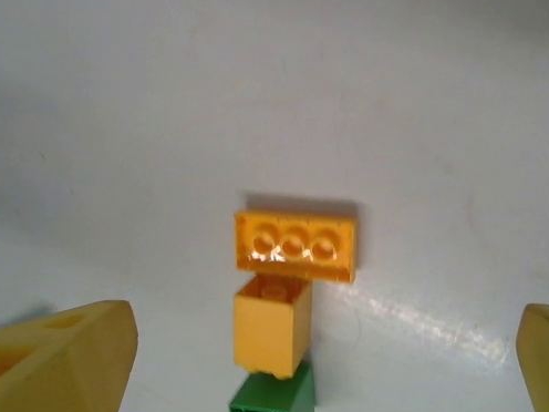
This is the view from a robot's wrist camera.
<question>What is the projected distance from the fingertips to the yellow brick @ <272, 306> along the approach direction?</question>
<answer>About 3.5 in.</answer>
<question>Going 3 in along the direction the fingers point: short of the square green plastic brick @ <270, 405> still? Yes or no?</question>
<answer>no</answer>
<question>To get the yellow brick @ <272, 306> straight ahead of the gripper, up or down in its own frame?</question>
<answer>Down.</answer>
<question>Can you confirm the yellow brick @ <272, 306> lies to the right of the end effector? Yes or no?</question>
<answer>no</answer>
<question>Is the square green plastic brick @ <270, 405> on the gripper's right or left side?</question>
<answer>Left!</answer>
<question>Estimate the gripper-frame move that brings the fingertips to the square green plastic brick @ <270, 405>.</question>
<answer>Left: 1.0 in, then down: 4.8 in, then forward: 2.5 in.</answer>
